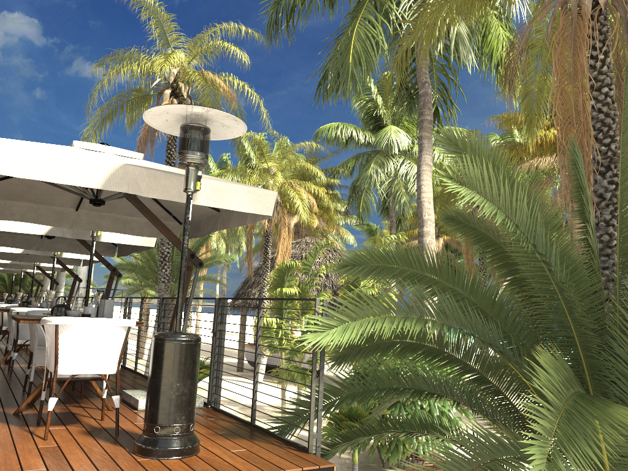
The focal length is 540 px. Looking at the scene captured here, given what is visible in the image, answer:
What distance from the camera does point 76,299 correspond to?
1170 centimetres

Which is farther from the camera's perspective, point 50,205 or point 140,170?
point 50,205

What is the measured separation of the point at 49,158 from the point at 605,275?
597 centimetres

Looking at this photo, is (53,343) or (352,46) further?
(352,46)

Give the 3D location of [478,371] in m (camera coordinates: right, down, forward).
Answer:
(1.47, 1.32, 4.88)

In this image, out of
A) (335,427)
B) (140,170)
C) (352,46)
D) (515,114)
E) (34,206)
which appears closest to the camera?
(140,170)

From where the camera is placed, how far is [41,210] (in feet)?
18.8

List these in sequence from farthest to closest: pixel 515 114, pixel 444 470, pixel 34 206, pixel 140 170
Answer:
pixel 515 114, pixel 34 206, pixel 140 170, pixel 444 470

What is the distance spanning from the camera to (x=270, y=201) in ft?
14.7

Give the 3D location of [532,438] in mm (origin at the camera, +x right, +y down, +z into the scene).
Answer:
(1782, 1741, 4443)

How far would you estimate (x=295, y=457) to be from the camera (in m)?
3.38

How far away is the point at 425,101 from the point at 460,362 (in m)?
8.53

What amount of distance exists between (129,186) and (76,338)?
1.10 m

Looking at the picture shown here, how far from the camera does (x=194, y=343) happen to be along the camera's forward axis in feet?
11.2

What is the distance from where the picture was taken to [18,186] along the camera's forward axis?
210 inches

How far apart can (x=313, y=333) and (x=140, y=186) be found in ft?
5.40

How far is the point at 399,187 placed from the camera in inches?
1213

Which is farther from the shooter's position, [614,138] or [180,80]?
[180,80]

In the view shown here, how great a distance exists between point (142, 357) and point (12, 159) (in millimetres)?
25335

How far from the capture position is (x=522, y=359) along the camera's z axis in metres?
4.16

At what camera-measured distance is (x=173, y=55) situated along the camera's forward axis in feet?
55.9

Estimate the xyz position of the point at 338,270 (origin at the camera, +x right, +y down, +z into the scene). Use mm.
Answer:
(229, 426, 5141)

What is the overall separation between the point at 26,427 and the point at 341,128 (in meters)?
26.0
